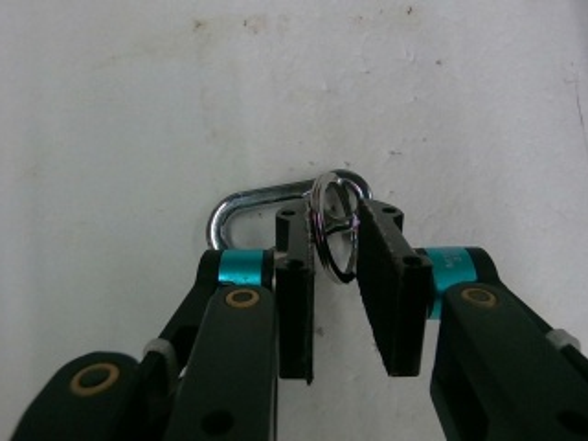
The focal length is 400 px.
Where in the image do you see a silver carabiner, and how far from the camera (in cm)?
[248,195], 11.8 cm

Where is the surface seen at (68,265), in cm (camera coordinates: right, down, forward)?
(-6.5, 1.3, 11.4)

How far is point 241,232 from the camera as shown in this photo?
0.119 meters

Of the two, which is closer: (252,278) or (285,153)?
(252,278)

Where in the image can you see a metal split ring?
(327, 241)

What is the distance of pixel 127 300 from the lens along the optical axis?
0.372ft

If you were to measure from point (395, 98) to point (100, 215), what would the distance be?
0.098m

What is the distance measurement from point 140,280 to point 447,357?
0.084 metres

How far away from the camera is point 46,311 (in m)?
0.111

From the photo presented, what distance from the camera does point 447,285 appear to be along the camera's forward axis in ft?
0.250

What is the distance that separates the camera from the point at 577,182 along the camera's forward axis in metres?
0.130

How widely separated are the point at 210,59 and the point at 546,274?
0.126 meters

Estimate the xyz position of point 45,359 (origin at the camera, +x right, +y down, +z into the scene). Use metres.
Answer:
(-0.069, 0.038, 0.109)

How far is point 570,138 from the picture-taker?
13.2 centimetres

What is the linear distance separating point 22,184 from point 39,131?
17 mm

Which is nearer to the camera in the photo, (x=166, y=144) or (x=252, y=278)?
(x=252, y=278)

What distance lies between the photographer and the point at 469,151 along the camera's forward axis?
0.128 metres

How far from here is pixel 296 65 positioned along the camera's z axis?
5.03 inches

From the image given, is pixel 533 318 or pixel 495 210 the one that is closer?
pixel 533 318
